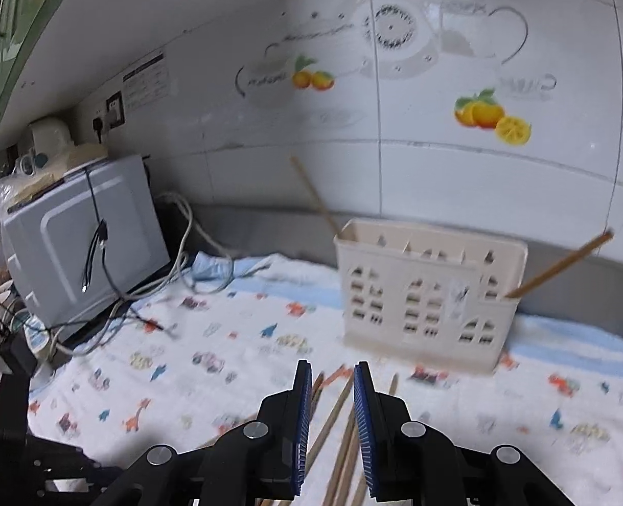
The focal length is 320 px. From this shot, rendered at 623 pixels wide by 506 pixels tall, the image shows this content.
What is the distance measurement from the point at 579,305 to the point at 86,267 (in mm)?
777

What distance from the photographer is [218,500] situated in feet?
0.158

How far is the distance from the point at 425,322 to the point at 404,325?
25mm

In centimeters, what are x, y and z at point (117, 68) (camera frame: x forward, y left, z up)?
(54.9, 46.0, 45.4)

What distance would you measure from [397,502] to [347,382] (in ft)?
0.474

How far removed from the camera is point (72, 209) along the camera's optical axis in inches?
16.22

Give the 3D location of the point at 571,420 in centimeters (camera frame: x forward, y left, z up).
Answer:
(21.2, -27.6, -16.8)

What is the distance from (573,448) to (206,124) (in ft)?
2.314

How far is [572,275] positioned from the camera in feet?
1.023

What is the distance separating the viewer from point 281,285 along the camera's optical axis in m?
0.507

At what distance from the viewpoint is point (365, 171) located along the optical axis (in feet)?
1.411

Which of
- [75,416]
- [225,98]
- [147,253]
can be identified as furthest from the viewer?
[147,253]

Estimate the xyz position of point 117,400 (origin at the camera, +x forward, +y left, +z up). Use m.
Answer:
(0.312, 0.251, -0.177)

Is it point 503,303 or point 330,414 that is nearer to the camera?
point 503,303

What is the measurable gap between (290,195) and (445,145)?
0.832 feet

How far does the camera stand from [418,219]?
0.422m

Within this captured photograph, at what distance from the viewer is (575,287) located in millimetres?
314

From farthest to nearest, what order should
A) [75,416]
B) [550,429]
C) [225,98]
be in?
[225,98] > [75,416] > [550,429]

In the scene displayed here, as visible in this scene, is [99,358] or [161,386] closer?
[161,386]

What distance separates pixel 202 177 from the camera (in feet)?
1.911

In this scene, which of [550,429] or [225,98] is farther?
[225,98]

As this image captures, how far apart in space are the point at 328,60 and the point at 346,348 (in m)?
0.384

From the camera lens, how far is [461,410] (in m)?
0.263
